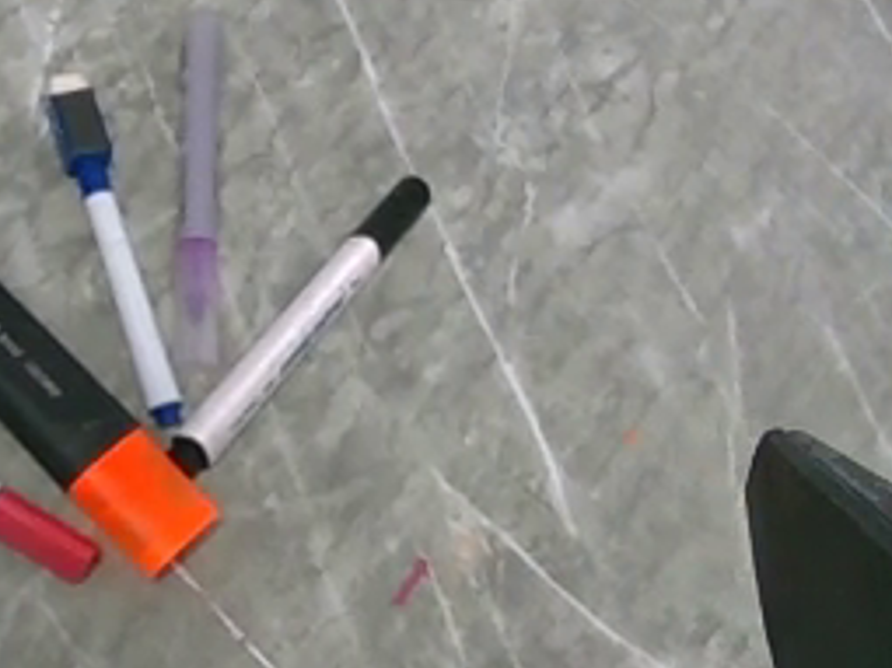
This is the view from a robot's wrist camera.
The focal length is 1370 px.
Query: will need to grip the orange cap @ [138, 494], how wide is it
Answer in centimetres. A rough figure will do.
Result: About 3 centimetres, judging by the image.
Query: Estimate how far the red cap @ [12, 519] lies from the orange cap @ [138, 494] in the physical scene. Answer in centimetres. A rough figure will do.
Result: Roughly 3 centimetres.
